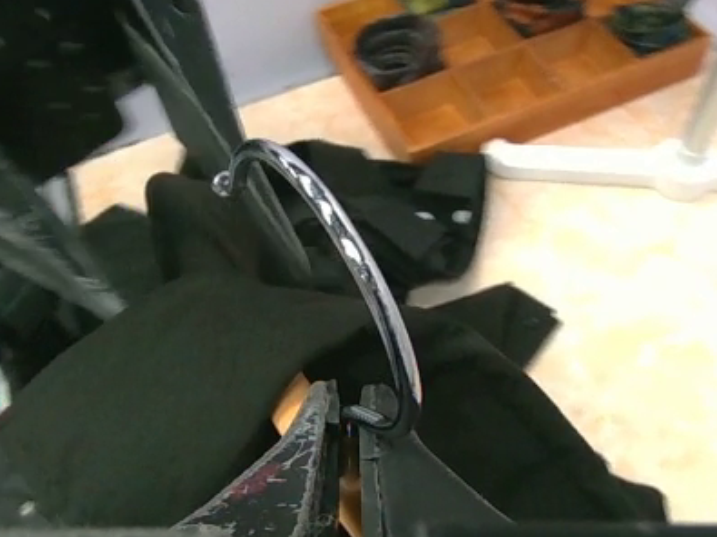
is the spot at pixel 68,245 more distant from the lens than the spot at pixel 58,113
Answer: nope
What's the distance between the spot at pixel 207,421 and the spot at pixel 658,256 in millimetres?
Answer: 562 mm
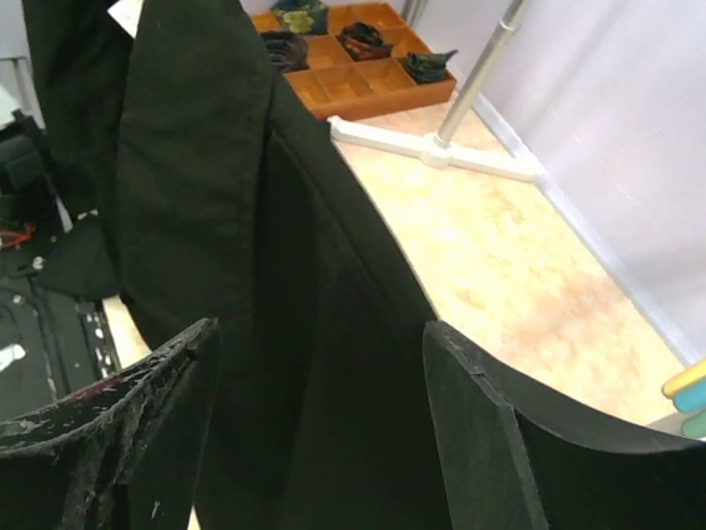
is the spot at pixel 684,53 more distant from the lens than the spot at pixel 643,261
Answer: nope
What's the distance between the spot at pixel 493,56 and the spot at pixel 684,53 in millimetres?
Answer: 246 mm
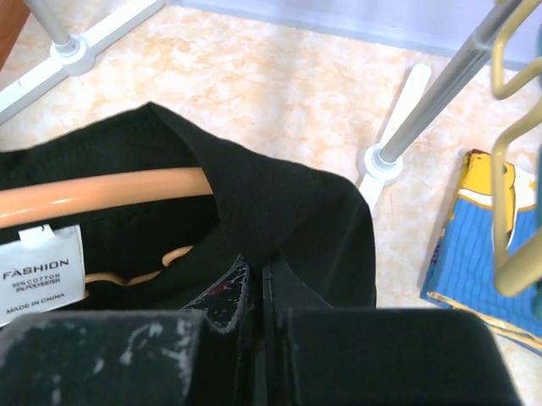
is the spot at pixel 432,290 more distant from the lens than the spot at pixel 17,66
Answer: nope
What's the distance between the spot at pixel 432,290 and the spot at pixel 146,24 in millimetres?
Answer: 607 mm
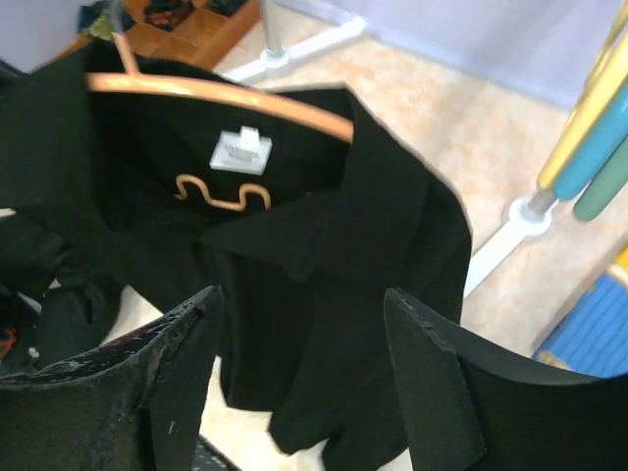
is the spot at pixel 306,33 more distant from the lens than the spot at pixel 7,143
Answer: yep
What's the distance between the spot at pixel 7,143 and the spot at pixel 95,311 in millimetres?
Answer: 368 mm
